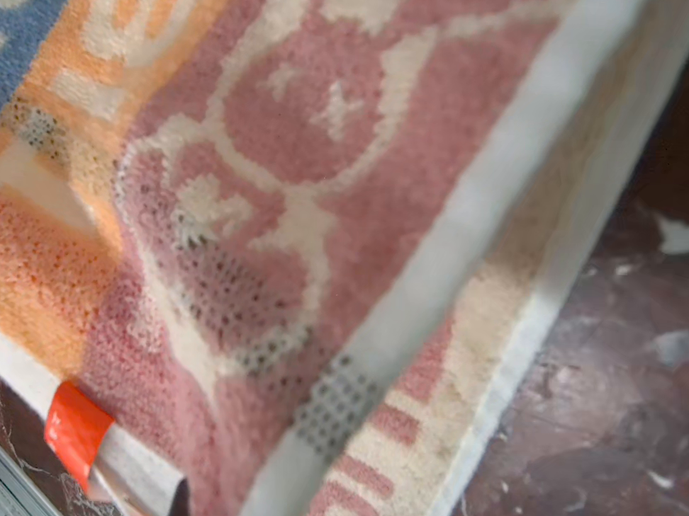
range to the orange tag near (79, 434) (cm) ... 9.6
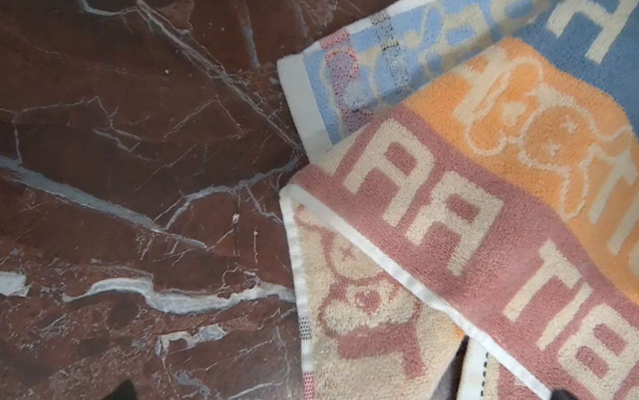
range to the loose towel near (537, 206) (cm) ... 21.1
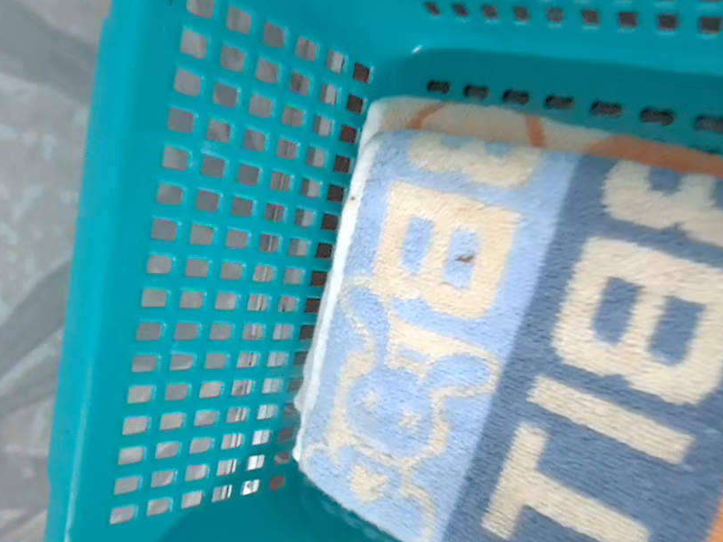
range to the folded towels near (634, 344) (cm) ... 16.4
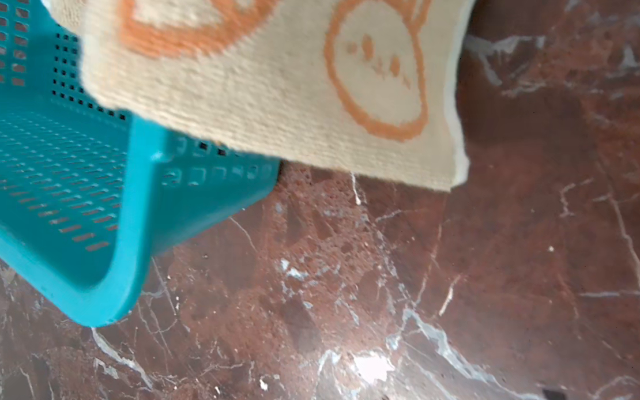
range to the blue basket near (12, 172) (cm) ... 21.1
